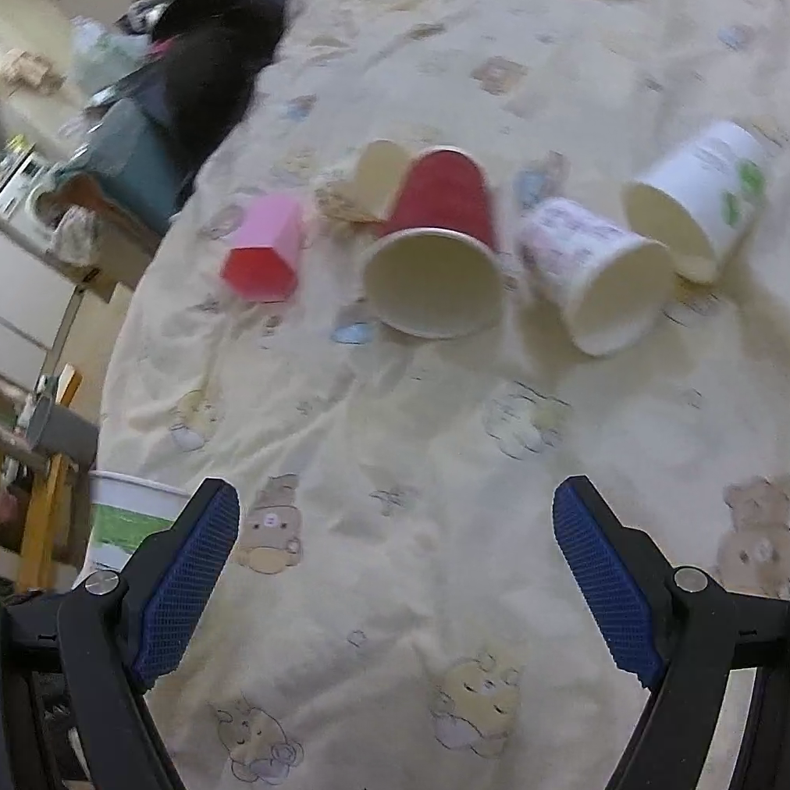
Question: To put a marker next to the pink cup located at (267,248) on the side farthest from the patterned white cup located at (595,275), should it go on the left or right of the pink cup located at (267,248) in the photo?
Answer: left

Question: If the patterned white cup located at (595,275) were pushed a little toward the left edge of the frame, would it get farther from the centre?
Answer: no

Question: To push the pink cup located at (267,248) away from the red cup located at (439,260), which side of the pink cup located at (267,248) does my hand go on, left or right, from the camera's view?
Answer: right

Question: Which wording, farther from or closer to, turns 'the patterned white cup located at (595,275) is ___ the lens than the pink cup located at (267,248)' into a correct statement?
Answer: closer to

